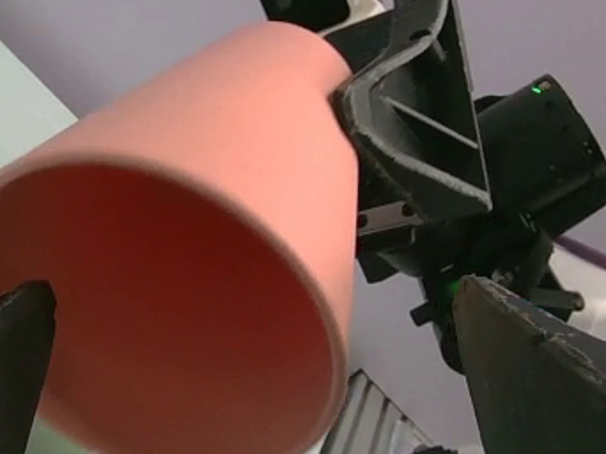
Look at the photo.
Question: Is more or less of the salmon-pink tumbler found on the photo's left half than on its right half?
Answer: more

Question: If the salmon-pink tumbler gets towed away from the middle of the image, which side goes last, left or right?
Answer: right

